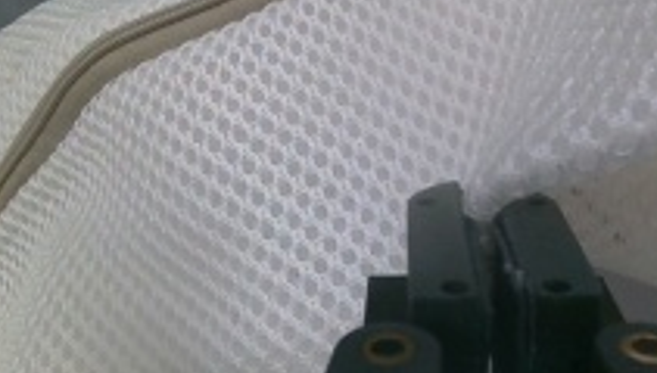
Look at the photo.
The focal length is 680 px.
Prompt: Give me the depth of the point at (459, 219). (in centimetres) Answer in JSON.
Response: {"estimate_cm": 9.3}

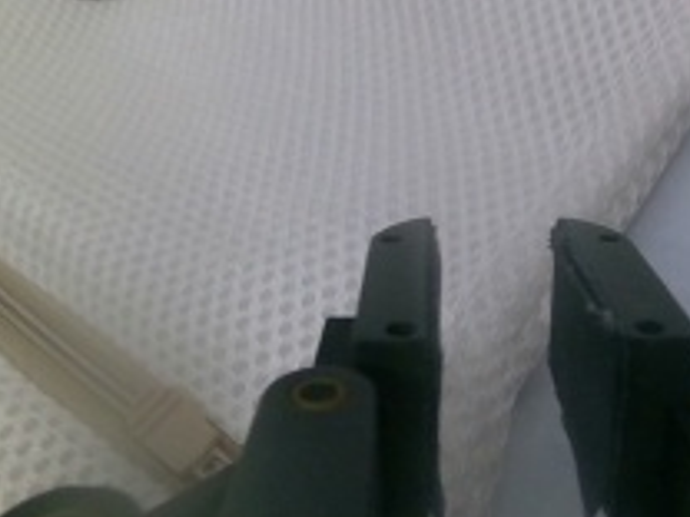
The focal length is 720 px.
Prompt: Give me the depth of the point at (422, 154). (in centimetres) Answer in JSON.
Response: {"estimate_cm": 16.1}

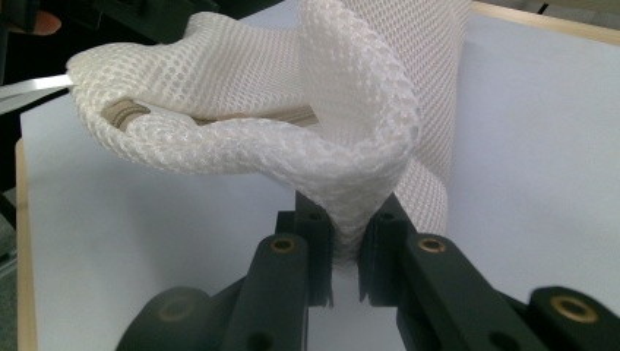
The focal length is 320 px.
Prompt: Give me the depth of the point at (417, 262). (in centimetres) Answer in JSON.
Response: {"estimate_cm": 6.4}

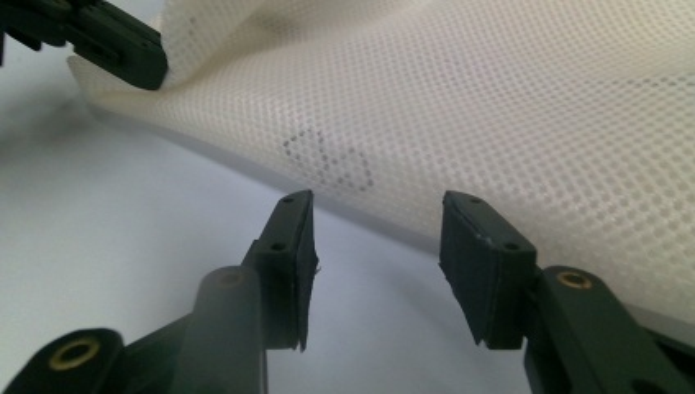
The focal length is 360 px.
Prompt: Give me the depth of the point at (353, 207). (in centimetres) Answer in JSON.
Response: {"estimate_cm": 15.6}

